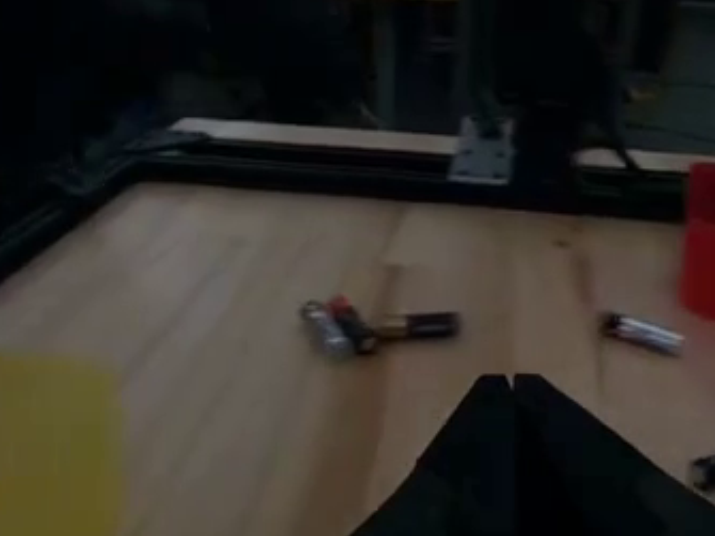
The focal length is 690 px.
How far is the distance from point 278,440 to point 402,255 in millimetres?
208

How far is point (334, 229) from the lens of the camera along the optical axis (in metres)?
0.553

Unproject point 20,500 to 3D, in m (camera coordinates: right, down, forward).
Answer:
(-0.143, 0.100, 0.313)

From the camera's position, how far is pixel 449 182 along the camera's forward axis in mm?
593

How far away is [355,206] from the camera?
596mm

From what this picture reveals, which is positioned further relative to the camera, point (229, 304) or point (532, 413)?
point (229, 304)

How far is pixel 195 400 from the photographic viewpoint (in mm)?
373

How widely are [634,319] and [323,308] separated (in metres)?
0.192

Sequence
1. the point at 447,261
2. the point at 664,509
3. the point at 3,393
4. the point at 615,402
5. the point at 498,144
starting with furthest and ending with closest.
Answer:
the point at 498,144, the point at 447,261, the point at 615,402, the point at 3,393, the point at 664,509

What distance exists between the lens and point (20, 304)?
464 mm

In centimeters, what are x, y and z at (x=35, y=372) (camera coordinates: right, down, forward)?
(-12.8, 4.2, 29.5)

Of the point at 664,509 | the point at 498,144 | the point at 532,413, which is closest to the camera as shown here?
the point at 664,509

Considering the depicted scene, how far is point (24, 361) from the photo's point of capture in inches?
11.60

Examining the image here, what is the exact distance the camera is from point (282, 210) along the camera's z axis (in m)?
0.587

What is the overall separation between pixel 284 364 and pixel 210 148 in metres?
0.342

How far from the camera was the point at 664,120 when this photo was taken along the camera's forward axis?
3190 mm

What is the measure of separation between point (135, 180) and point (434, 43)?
9.660ft

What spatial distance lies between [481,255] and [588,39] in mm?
184

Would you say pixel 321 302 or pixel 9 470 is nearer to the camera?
pixel 9 470

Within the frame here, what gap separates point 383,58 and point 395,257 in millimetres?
2753

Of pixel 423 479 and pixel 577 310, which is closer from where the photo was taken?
pixel 423 479

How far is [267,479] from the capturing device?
322mm

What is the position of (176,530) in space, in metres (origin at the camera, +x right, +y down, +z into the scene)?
(-0.075, 0.110, 0.298)
